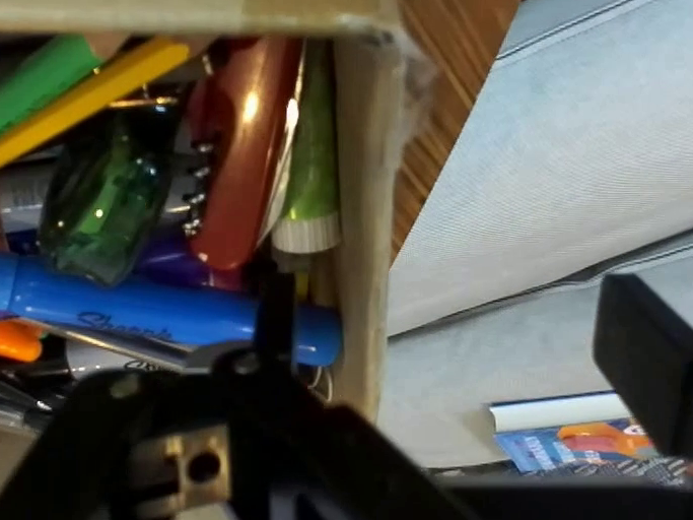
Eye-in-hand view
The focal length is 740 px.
please estimate depth for the green tube at (x=309, y=174)
[cm] Answer: about 19 cm
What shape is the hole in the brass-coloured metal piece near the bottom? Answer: Round
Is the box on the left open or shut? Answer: It is open, with its contents showing.
Need depth of the spot at (x=525, y=179) from the camera. [cm] Answer: about 67 cm
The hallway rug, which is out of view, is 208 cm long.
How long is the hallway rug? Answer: The hallway rug is 208 cm long.
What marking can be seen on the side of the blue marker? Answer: Black Sharpie lettering
